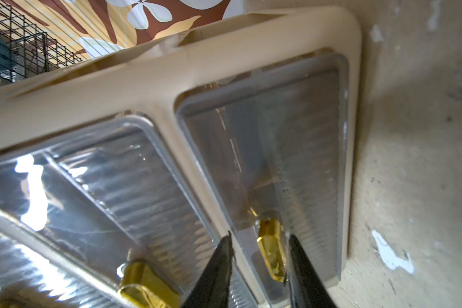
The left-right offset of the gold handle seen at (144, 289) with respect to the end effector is 0.058m to the left.
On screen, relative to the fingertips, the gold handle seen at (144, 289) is lower.
